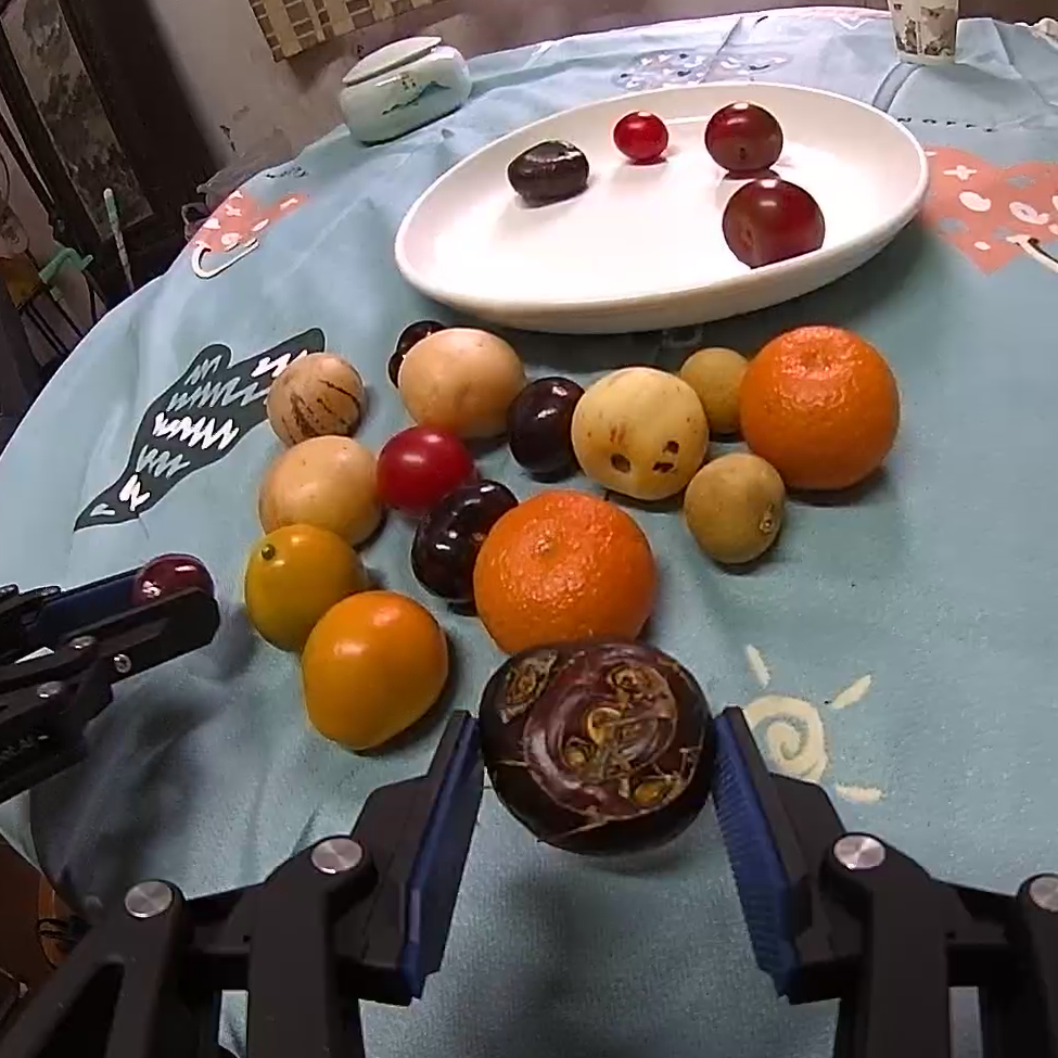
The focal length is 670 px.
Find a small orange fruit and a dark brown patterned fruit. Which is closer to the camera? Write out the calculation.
Small orange fruit: at (564, 568), depth ≈ 15.2 cm
Dark brown patterned fruit: at (595, 734), depth ≈ 10.8 cm
Comparison: 10.8 < 15.2
Answer: dark brown patterned fruit
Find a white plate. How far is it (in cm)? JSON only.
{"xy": [631, 254], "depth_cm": 27.9}
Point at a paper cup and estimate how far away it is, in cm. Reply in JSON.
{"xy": [920, 43], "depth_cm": 39.2}
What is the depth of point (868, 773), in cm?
13.7
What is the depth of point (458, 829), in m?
0.09
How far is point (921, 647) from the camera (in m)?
0.15
